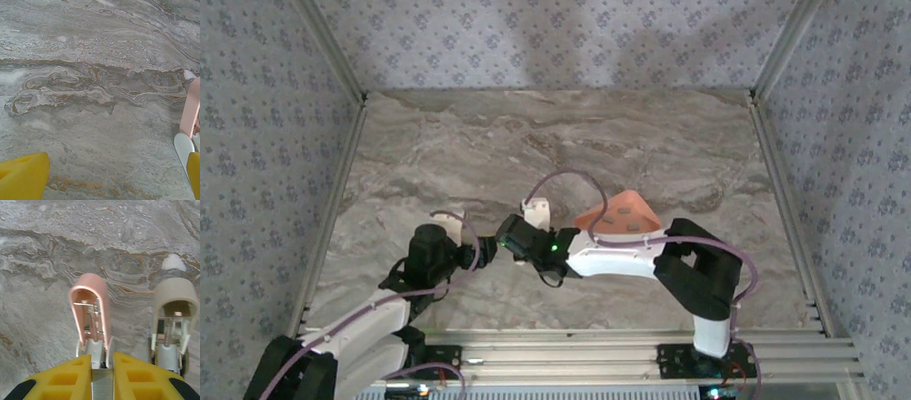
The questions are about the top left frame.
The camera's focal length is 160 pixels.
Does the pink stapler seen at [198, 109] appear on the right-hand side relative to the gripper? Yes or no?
yes
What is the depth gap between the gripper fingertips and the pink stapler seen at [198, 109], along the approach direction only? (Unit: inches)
2.1 in
